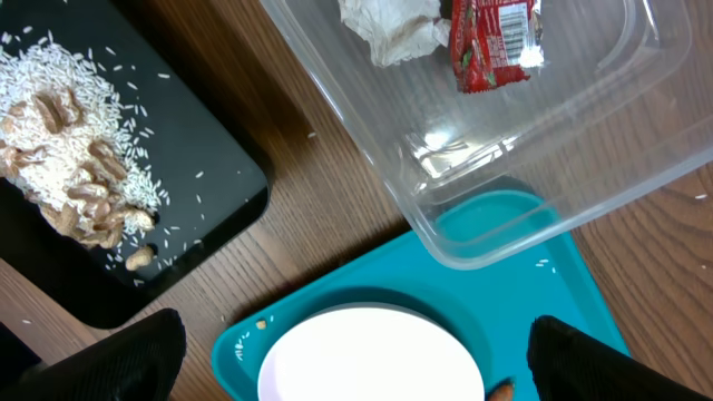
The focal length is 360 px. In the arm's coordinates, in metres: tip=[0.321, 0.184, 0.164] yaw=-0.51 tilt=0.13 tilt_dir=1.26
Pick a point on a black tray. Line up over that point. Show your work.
Black tray: at (192, 146)
Going straight down, the gripper lands at: (362, 170)
Error right in the image ≈ -0.120 m
Error up in the image ≈ 0.015 m
Image right, in the arm's axes = (cos(yaw), sin(yaw)) = (cos(-0.51), sin(-0.51)) = (0.873, -0.488)
Image up, in the arm's axes = (-sin(yaw), cos(yaw)) = (0.488, 0.873)
Move = error right · image right + error up · image up = -0.120 · (0.873, -0.488) + 0.015 · (0.488, 0.873) = (-0.097, 0.072) m
New position = tip + move = (0.321, 0.184) + (-0.097, 0.072) = (0.224, 0.256) m
Length of the move = √((-0.097)² + 0.072²) = 0.121 m
Lined up to begin with (within 0.02 m)? 0.121 ≥ 0.02, so no
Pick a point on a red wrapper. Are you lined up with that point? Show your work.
Red wrapper: at (494, 33)
Going straight down, the gripper lands at: (362, 170)
Error right in the image ≈ 0.072 m
Error up in the image ≈ 0.086 m
Image right, in the arm's axes = (cos(yaw), sin(yaw)) = (cos(-0.51), sin(-0.51)) = (0.873, -0.488)
Image up, in the arm's axes = (-sin(yaw), cos(yaw)) = (0.488, 0.873)
Move = error right · image right + error up · image up = 0.072 · (0.873, -0.488) + 0.086 · (0.488, 0.873) = (0.105, 0.040) m
New position = tip + move = (0.321, 0.184) + (0.105, 0.040) = (0.426, 0.224) m
Length of the move = √(0.105² + 0.040²) = 0.112 m
Lined up (within 0.02 m)? 0.112 ≥ 0.02, so no
